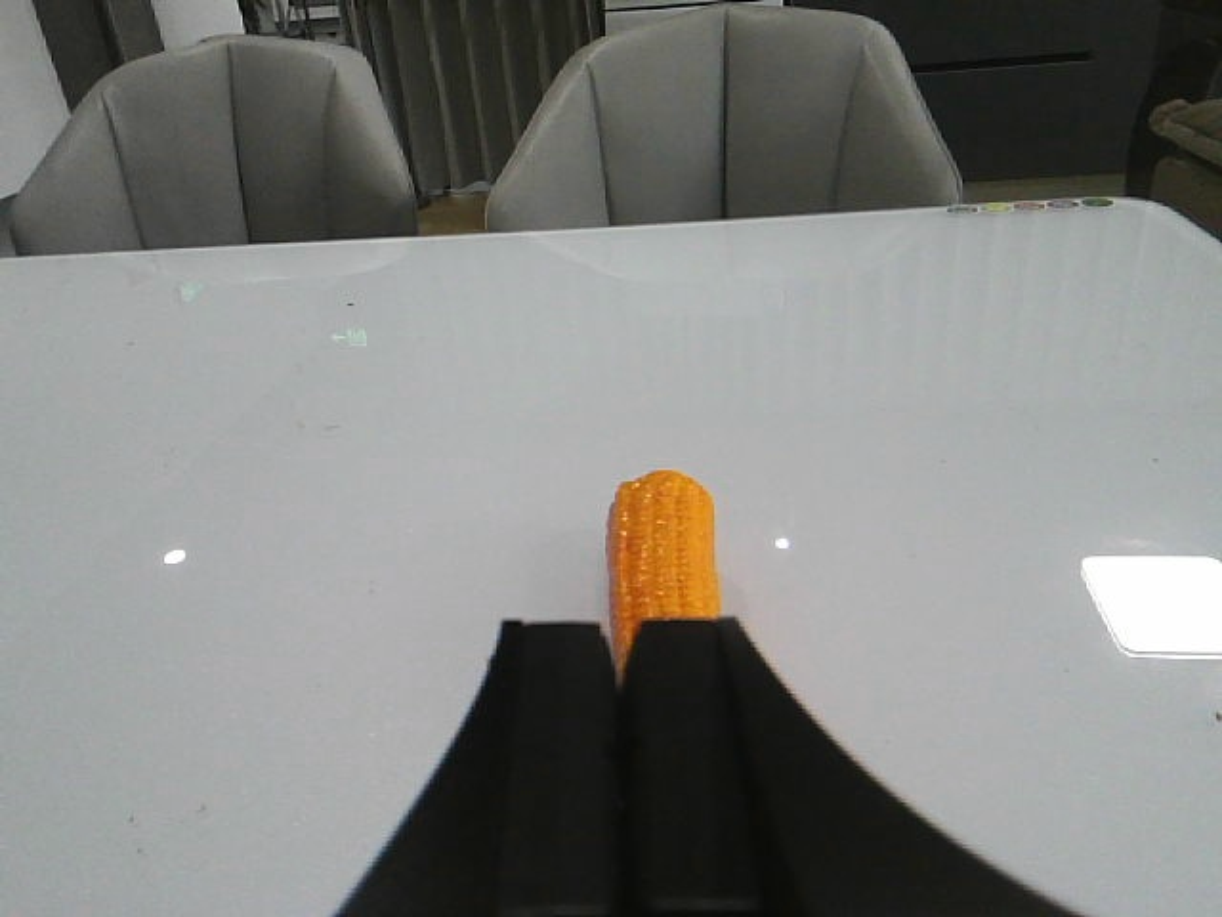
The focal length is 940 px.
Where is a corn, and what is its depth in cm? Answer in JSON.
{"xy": [663, 545], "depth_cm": 36.3}
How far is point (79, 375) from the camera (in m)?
0.676
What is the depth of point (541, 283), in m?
0.774
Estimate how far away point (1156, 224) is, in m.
0.776
